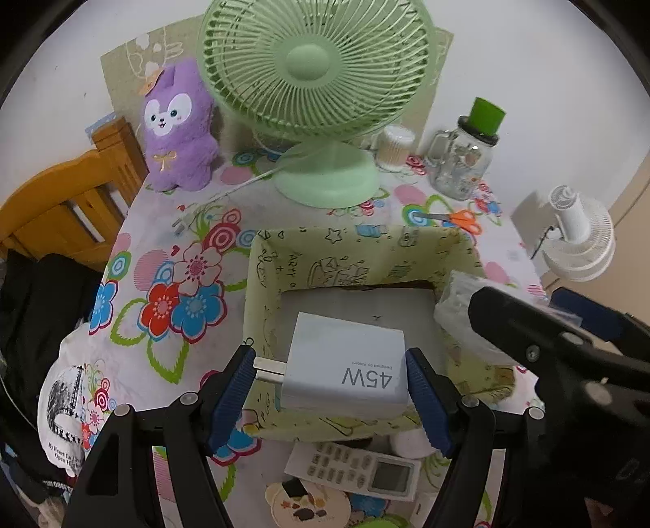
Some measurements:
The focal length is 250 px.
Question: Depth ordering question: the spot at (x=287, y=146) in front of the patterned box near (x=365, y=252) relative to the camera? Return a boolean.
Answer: False

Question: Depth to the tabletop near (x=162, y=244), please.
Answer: 0.293 m

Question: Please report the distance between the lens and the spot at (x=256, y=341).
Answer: 0.152 m

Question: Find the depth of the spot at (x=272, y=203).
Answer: 0.339 m

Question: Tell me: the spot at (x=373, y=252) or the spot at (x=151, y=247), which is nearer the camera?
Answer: The spot at (x=373, y=252)

